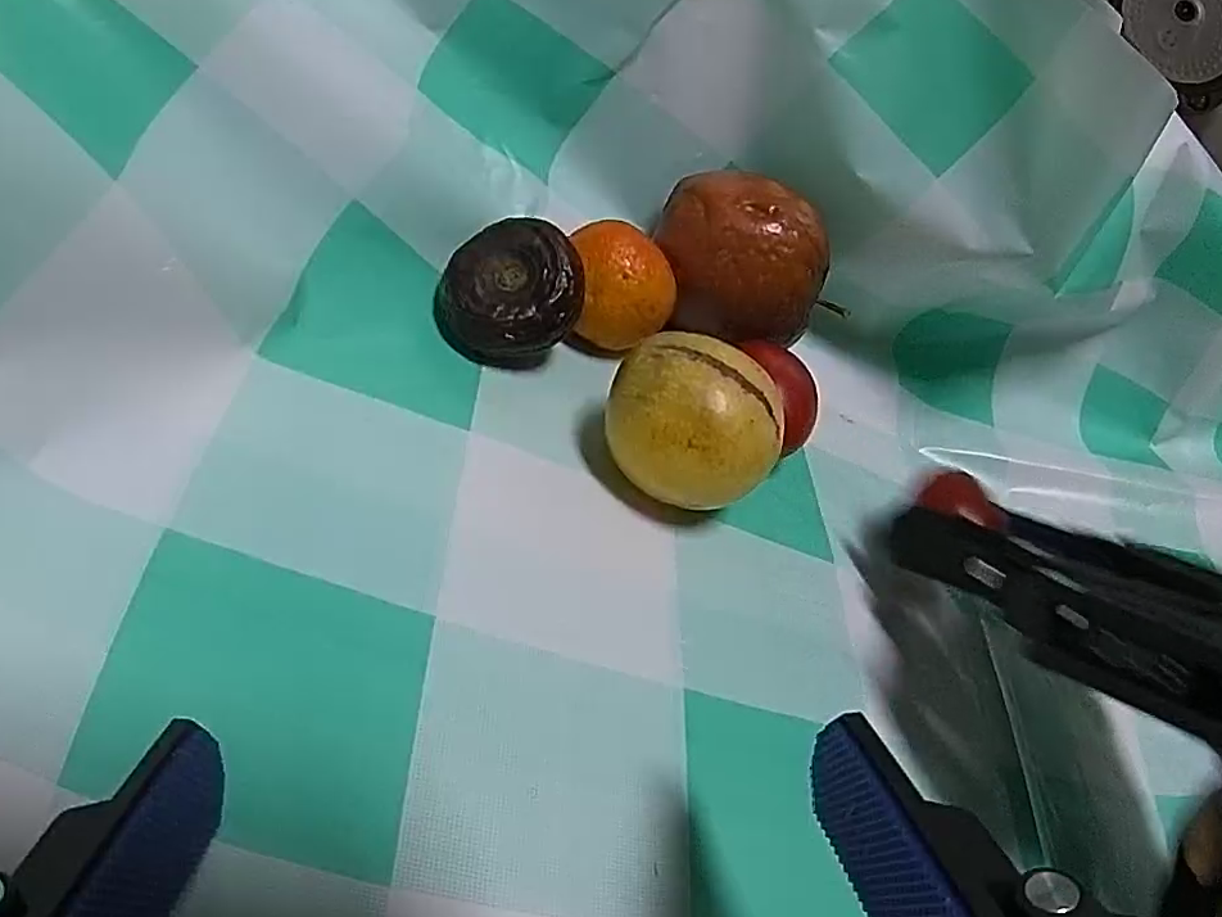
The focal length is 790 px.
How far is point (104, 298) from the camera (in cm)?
14.6
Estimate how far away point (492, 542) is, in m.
0.176
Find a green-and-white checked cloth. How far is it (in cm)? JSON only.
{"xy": [8, 108], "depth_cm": 11.6}
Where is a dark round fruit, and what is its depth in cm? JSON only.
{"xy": [507, 299], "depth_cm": 20.8}
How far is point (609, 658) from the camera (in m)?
0.168
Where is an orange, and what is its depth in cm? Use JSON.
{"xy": [629, 281], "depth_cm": 22.3}
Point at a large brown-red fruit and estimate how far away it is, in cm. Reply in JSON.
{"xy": [743, 242], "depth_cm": 22.9}
